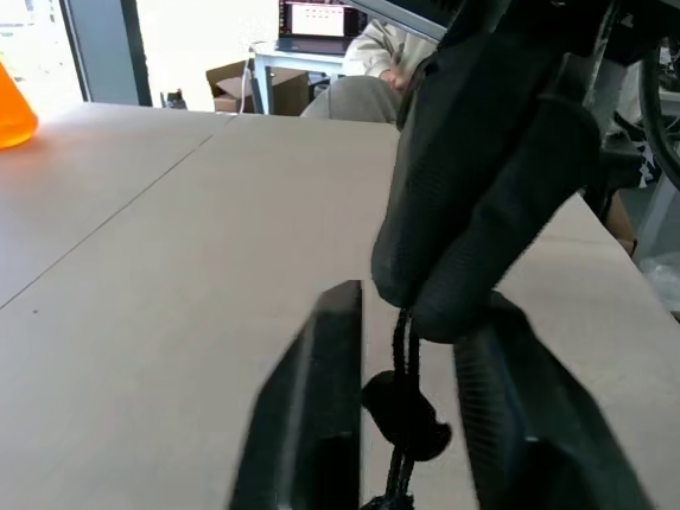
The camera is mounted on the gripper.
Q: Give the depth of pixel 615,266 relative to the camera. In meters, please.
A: Estimated at 0.324 meters.
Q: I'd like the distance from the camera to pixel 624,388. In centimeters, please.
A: About 22.6 centimeters.
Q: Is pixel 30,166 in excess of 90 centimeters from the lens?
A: no
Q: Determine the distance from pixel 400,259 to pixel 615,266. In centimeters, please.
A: Roughly 30.4 centimeters in a straight line.
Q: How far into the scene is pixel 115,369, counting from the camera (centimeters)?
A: Close to 22.9 centimeters.
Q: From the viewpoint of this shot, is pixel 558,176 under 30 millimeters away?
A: no
